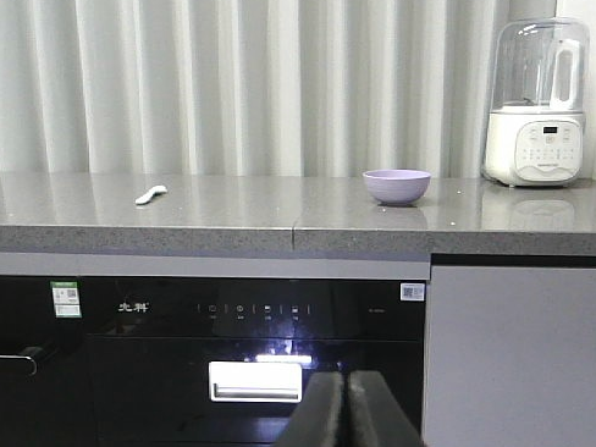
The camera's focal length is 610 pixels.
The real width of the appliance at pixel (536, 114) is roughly 21.8 centimeters.
